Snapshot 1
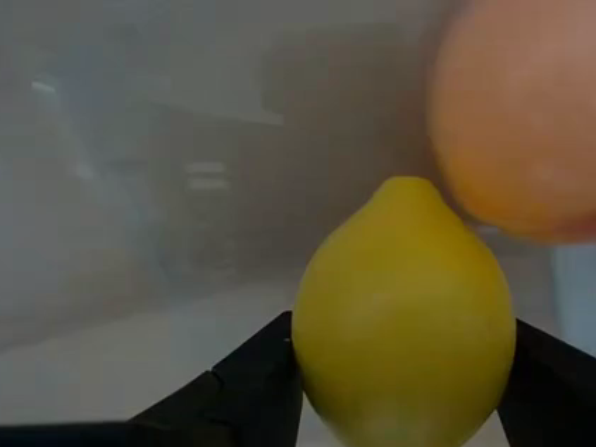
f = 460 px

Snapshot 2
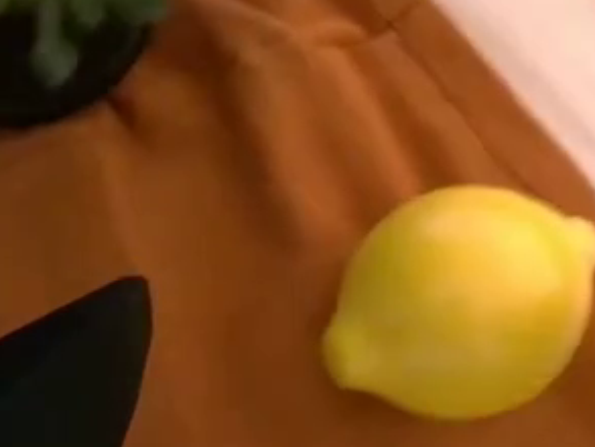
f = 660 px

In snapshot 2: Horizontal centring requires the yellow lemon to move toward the left.
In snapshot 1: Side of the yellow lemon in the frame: right.
